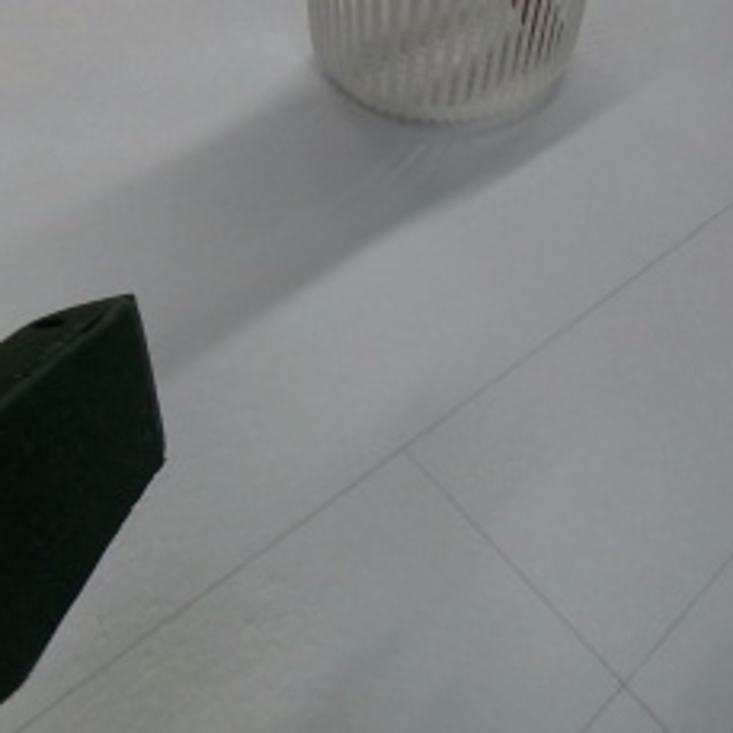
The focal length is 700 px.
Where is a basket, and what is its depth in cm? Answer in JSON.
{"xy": [446, 62], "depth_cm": 27.4}
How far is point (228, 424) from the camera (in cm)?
21.4
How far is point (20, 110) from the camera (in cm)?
27.3
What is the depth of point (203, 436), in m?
0.210
